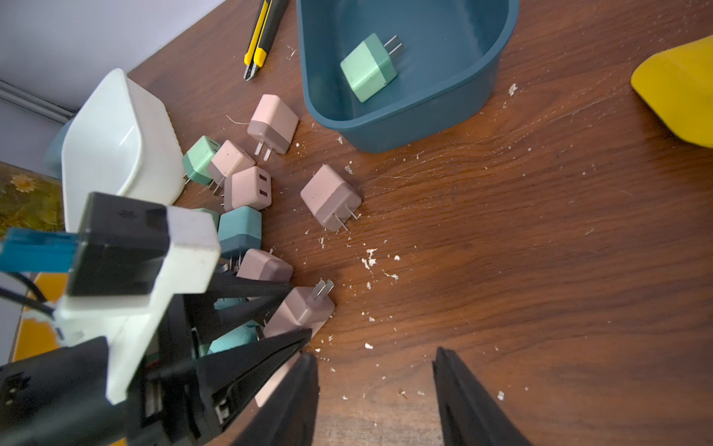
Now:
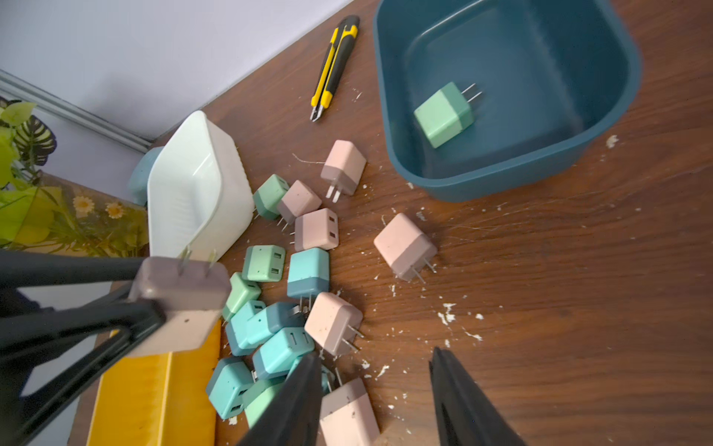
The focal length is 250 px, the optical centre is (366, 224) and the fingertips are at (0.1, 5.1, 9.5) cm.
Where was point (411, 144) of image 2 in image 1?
[338, 97]
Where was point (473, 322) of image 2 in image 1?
[392, 263]
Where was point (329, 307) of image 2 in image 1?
[257, 262]
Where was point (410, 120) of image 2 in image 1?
[337, 73]
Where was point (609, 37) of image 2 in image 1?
out of view
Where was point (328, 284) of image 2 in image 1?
[260, 242]
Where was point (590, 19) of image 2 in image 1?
out of view
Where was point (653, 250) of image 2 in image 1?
[538, 184]
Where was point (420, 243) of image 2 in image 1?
[342, 191]
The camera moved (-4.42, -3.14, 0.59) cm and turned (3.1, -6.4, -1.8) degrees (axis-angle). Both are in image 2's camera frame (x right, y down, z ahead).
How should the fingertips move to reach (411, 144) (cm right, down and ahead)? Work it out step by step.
In image 1: (338, 97)
Lens distortion: small
Without the rotation = (338, 97) rotated by (-3.1, 6.4, 1.8) degrees = (370, 114)
Parallax in x = 370 − 411 = -41 px
Pixels from centre = 370 − 366 = 4 px
Depth = (focal length × move right − pixels from centre × move ahead) ÷ parallax = (250 × (-4.42) − 4 × 0.59) ÷ (-41) = (-1105 − 2.36) ÷ (-41) = -1107.36 ÷ (-41) = 27.0 cm
Right of the camera ≈ 4.8 cm
Down from the camera ≈ -8.1 cm
From the fingertips = (right, down, depth) − fingertips = (4.8, -8.1, 27.0) − (0.1, 5.1, 9.5) = (4.7, -13.2, 17.5) cm
Between the fingers? no
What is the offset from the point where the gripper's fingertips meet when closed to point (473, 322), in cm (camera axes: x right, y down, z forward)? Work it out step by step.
In image 1: (392, 263)
Lens distortion: small
Without the rotation = (392, 263) rotated by (-3.1, 6.4, 1.8) degrees = (420, 279)
Parallax in x = 420 − 473 = -53 px
Pixels from centre = 420 − 366 = 54 px
Depth = (focal length × move right − pixels from centre × move ahead) ÷ parallax = (250 × (-4.42) − 54 × 0.59) ÷ (-53) = (-1105 − 31.86) ÷ (-53) = -1136.86 ÷ (-53) = 21.5 cm
Right of the camera ≈ 9.2 cm
Down from the camera ≈ 7.9 cm
From the fingertips = (right, down, depth) − fingertips = (9.2, 7.9, 21.5) − (0.1, 5.1, 9.5) = (9.1, 2.8, 12.0) cm
Between the fingers? no
